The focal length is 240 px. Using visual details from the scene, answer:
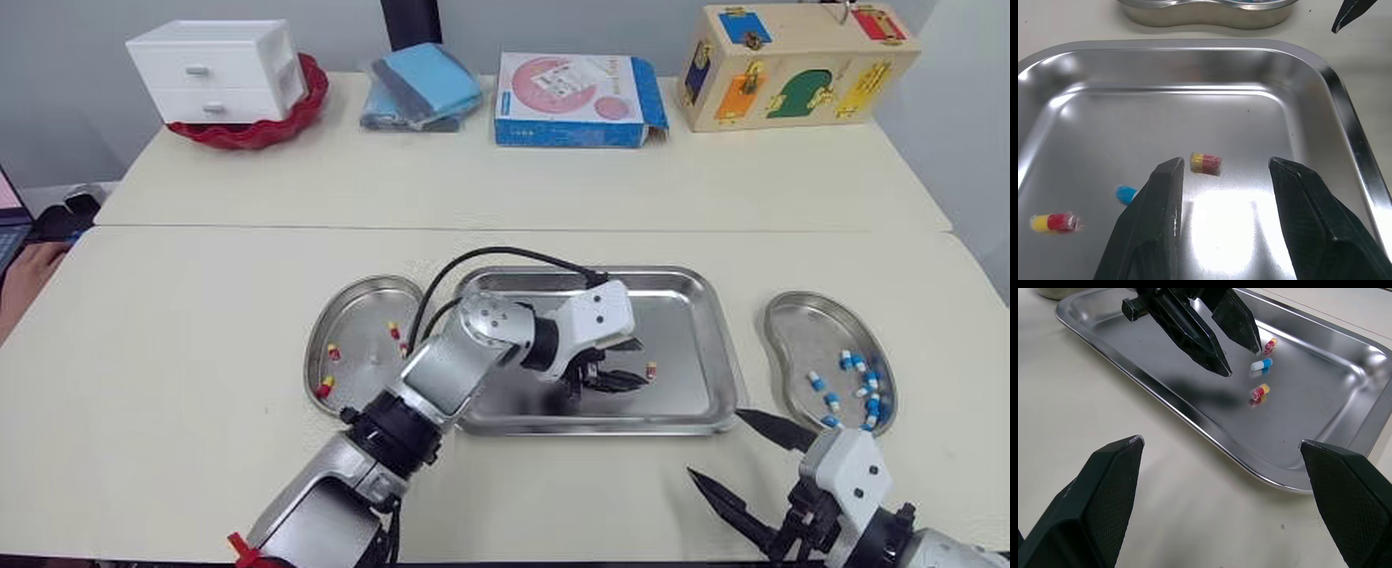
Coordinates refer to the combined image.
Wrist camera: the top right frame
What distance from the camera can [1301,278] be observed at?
0.071 m

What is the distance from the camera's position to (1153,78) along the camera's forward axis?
0.562ft

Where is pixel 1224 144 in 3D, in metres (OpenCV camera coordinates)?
(0.012, 0.003, 0.144)

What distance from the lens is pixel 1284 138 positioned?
14.5 cm

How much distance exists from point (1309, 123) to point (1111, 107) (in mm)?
128

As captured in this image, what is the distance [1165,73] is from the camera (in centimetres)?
16.8

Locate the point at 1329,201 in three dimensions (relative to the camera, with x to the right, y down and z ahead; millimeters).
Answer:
(34, 17, 64)

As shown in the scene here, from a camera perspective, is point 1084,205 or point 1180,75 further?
point 1180,75

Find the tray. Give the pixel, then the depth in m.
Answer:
[1328, 80], 0.138 m

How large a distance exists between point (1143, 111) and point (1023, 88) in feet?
0.248

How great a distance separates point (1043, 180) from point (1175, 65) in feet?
0.351

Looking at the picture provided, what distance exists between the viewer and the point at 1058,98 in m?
0.168

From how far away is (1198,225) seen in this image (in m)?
0.118

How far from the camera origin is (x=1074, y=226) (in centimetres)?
12.0

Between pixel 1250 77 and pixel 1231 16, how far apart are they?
68 millimetres

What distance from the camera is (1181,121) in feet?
0.512

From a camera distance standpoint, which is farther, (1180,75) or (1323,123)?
(1180,75)

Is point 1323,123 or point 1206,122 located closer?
point 1323,123
